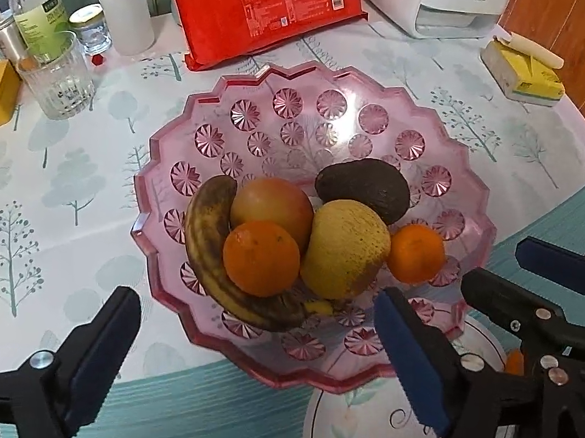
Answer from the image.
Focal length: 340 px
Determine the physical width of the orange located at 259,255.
~4.4 centimeters

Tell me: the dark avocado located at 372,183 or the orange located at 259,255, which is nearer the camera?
the orange

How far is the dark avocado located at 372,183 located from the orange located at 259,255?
~11.9 centimeters

